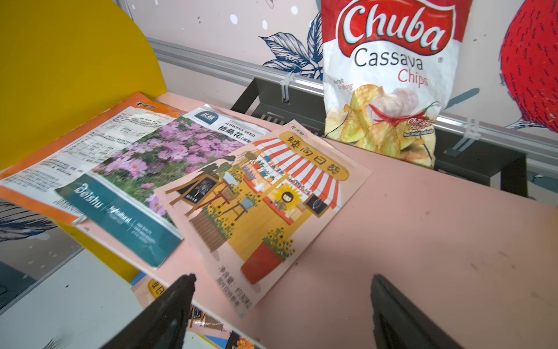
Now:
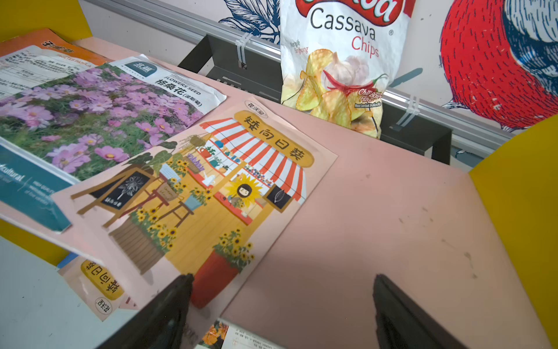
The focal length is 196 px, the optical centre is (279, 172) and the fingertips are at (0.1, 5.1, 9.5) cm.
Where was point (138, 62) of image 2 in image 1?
[204, 112]
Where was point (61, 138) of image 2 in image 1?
[154, 185]
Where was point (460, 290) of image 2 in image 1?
out of view
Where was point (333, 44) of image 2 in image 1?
[379, 79]
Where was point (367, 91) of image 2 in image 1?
[417, 119]
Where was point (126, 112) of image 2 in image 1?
[198, 158]
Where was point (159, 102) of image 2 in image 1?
[222, 147]
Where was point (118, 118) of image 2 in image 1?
[193, 165]
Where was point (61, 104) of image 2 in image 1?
[152, 155]
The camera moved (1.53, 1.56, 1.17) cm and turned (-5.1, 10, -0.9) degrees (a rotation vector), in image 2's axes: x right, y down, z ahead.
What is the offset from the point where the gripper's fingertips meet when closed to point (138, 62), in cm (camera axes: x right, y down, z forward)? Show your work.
Match in image 1: (204, 112)
Lens distortion: small, but non-square pixels can throw off triangulation
Estimated depth ≈ 21.0 cm
Right of the camera ≈ -15.2 cm
Down from the camera ≈ -11.0 cm
Offset = (right, down, depth) − fingertips = (-15.2, -11.0, 21.0) − (0.1, 5.1, 9.5) = (-15.3, -16.1, 11.5) cm
If I closed now, would that point be between the fingertips? no
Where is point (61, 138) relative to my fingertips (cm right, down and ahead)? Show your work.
Match in image 1: (154, 185)
Lens distortion: small
With the camera's turn undone = (154, 185) rotated by (5.1, -10, 0.9) degrees = (99, 166)
Shift in x = 99 − 61 = 38 px
Pixels from centre = 99 − 279 = -180 px
Depth = (focal length × move right − pixels from centre × move ahead) ÷ shift = (196 × 1.53 − (-180) × 1.17) ÷ 38 = (299.88 − (-210.6)) ÷ 38 = 510.48 ÷ 38 = 13.4 cm
Right of the camera ≈ -15.0 cm
Down from the camera ≈ -2.1 cm
Offset = (right, down, depth) − fingertips = (-15.0, -2.1, 13.4) − (0.1, 5.1, 9.5) = (-15.1, -7.2, 3.9) cm
If I closed now, would that point be between the fingertips? no
